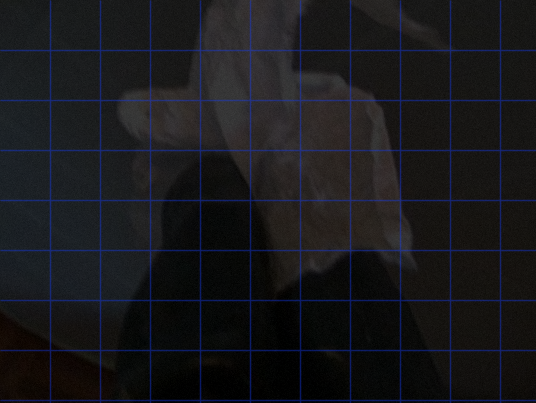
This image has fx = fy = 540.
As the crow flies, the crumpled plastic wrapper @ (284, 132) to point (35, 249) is 48.3cm.
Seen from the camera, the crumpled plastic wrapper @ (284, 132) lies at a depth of 8.6cm.
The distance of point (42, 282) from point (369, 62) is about 48.8cm.
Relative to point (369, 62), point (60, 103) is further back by 9.2cm.
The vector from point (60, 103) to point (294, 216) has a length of 27.7cm.
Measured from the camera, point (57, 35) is 26.3cm away.
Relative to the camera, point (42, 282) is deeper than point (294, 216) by 50.9cm.
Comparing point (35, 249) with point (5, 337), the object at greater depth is point (5, 337).
